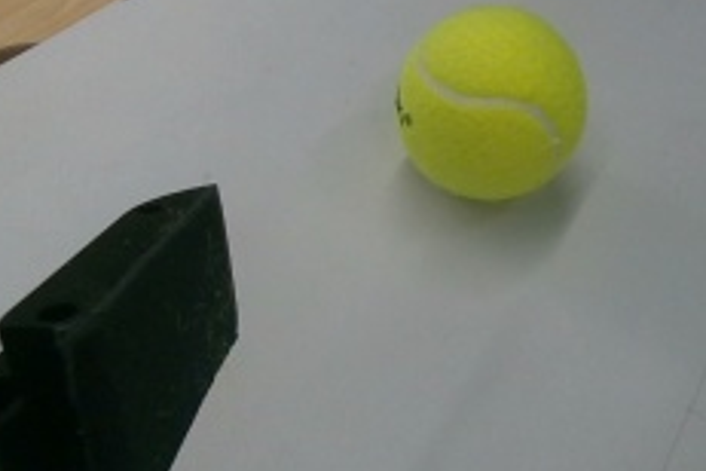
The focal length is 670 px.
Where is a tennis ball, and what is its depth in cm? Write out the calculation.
Position in the image: (493, 81)
Opposite edges: (492, 7), (492, 200)
Apparent span = 200 - 7 = 193 px
True span: about 6.2 cm
Depth = focal length * true span / apparent span = 670 * 6.2 / 193 = 21.5 cm
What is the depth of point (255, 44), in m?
0.294
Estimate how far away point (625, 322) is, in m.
0.226
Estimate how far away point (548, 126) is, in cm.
21.2
